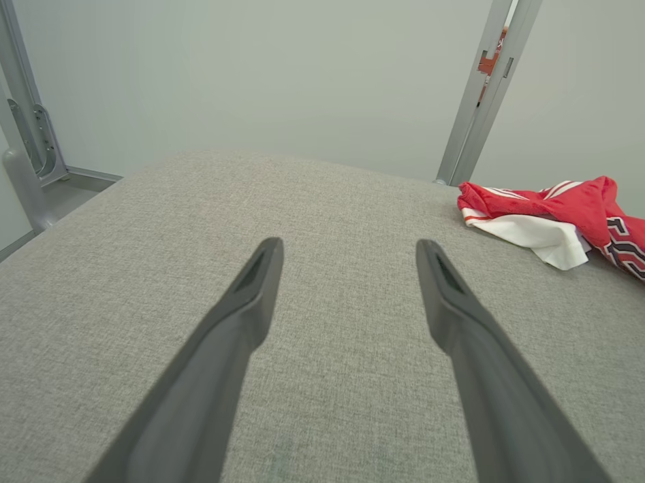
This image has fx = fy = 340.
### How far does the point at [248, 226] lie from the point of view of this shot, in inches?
11.6in.

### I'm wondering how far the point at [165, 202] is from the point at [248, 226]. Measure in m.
0.092m.

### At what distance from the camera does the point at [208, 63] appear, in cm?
68.2cm.

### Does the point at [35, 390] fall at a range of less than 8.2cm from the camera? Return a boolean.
False

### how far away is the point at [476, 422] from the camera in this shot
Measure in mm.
64mm.

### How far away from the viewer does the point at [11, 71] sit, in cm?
73.9cm.

